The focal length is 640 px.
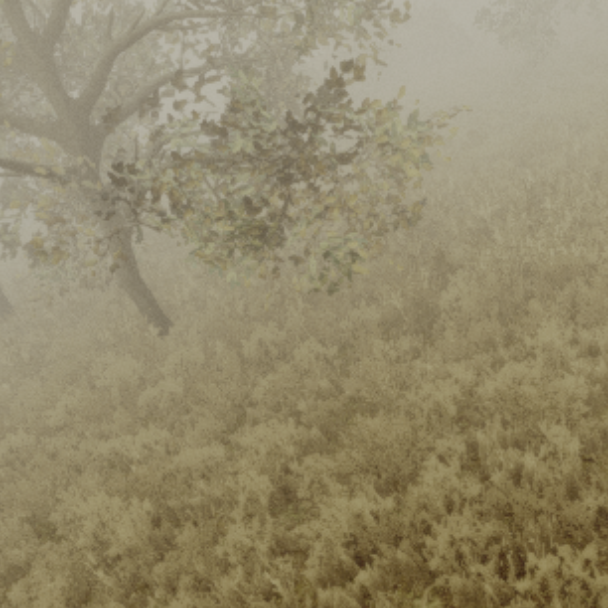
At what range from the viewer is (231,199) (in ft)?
27.7

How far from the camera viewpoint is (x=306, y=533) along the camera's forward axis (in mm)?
4921

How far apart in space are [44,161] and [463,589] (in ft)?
36.6

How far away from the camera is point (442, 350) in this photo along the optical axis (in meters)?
6.91

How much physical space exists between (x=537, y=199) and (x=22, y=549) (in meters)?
8.28

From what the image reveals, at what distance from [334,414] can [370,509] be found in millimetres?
1917

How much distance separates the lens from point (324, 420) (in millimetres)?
6526

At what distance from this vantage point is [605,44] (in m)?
20.6

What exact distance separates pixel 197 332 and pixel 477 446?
6247 mm

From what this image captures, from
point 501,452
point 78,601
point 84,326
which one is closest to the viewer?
point 501,452

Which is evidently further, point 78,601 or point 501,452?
point 78,601

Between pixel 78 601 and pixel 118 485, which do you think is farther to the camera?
pixel 118 485

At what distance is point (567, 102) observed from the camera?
568 inches

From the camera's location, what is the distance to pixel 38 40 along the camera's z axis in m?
9.40

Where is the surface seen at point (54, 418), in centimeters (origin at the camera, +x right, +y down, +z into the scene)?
(-322, 154, 852)

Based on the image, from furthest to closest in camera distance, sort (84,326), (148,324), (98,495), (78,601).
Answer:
(84,326)
(148,324)
(98,495)
(78,601)

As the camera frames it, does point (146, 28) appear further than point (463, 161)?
No

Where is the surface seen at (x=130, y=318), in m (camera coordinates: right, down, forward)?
(-2.88, 0.31, 11.06)

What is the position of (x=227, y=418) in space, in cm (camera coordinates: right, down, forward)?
(-89, 140, 760)

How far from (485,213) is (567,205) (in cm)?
161

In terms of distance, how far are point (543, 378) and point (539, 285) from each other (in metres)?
1.77

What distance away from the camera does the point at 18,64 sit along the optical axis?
956 cm

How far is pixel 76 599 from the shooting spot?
18.5 feet
